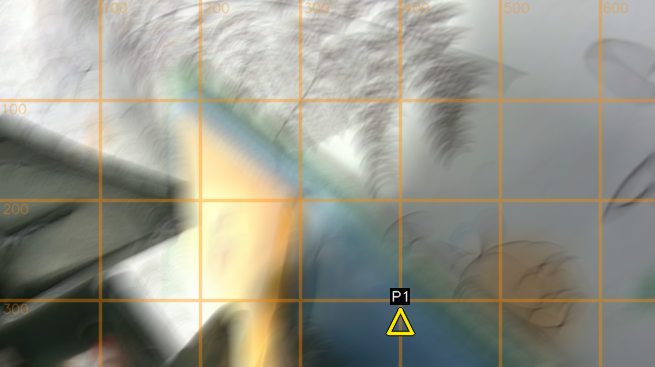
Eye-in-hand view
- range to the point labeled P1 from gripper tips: 5.3 cm
